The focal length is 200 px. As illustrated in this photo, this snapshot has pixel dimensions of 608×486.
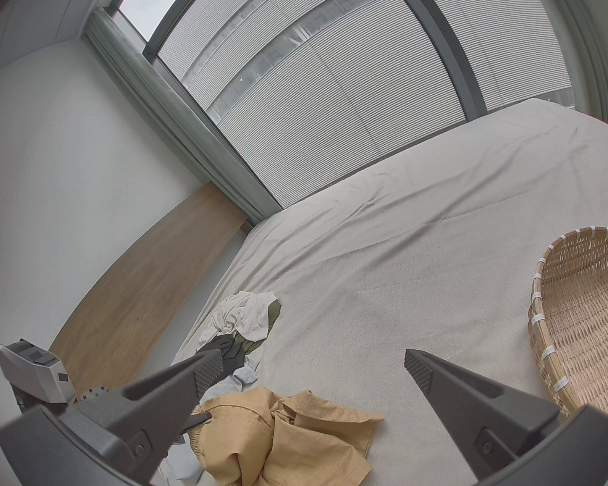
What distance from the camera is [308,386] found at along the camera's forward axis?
1.050ft

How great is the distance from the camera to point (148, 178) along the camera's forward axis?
3.454 ft

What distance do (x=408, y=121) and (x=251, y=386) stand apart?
1333 mm

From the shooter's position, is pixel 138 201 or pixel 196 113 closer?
pixel 138 201

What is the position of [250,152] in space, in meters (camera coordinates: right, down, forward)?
(-0.371, -0.621, 1.284)

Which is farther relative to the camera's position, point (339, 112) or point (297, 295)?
point (339, 112)

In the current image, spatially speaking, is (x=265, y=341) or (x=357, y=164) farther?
(x=357, y=164)

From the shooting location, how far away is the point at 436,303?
0.285 metres

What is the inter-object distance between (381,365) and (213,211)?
1322mm

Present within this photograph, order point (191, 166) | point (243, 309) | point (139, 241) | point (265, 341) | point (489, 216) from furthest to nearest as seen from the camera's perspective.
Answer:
point (191, 166) → point (139, 241) → point (243, 309) → point (265, 341) → point (489, 216)

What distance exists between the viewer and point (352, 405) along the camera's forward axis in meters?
0.248

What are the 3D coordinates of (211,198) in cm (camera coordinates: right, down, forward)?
(-65.1, -31.3, 130.6)

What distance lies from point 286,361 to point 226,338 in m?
0.241

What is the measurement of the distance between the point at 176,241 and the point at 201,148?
2.037 ft

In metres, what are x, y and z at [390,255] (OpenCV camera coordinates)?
(0.202, 0.027, 0.438)

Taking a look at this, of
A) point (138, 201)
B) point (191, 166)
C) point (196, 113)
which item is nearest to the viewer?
point (138, 201)

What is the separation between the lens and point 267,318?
1.765 feet

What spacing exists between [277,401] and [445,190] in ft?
2.071

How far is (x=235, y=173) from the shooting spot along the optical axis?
1.252 metres

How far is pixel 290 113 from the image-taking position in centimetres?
106.1

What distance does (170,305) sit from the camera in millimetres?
859

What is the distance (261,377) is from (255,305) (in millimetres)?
227

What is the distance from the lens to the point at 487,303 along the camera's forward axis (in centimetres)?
22.2
